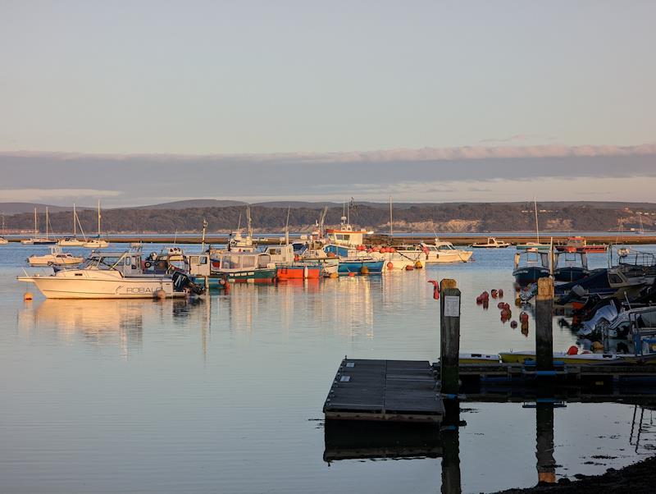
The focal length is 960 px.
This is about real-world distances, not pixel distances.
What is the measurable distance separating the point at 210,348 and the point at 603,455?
16239mm

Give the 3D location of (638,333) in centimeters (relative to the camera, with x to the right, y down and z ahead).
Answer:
(849, 237, 2633)

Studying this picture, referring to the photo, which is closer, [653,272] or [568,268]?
[653,272]

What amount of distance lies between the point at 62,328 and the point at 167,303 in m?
10.9

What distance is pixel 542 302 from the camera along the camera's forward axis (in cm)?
2167

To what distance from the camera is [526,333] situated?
115ft

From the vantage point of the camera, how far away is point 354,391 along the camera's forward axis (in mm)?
18484

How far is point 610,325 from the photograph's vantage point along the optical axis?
3030 cm

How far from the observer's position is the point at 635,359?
22.9 metres

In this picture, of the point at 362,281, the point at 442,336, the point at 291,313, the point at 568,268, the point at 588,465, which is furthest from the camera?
the point at 362,281

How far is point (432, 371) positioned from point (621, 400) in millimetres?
4312

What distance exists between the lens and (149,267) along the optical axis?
59.1 m

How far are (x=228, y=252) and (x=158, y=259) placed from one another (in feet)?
15.6

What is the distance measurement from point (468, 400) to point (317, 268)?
46.6m

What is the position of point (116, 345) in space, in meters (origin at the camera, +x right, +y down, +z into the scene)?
(-6.84, 3.20, 31.20)

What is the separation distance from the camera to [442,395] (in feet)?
63.2

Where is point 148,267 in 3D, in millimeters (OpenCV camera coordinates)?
(-10936, 1276, 58750)

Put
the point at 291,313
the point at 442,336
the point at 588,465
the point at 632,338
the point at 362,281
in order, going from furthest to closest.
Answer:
the point at 362,281 > the point at 291,313 > the point at 632,338 > the point at 442,336 > the point at 588,465

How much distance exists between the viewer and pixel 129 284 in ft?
159

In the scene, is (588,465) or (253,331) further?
(253,331)

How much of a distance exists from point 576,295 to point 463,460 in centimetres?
2734

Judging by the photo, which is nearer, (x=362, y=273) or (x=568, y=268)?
(x=568, y=268)

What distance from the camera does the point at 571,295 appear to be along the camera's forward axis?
140 ft
